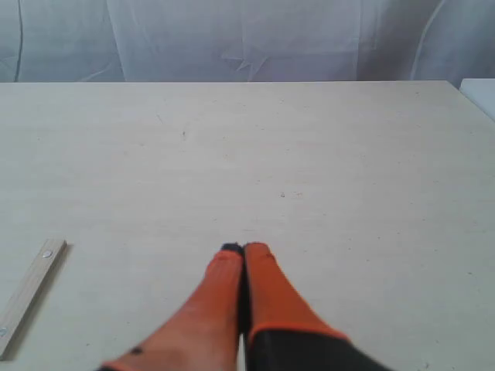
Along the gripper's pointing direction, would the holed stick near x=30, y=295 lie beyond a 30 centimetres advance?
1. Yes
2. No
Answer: 2. No
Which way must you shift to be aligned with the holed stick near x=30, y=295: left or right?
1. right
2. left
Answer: 2. left
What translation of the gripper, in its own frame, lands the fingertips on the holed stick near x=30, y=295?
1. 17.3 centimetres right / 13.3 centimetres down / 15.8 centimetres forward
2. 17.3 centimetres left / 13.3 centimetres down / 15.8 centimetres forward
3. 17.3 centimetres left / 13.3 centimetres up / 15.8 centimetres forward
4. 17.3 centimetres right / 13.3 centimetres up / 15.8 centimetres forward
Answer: 2. 17.3 centimetres left / 13.3 centimetres down / 15.8 centimetres forward
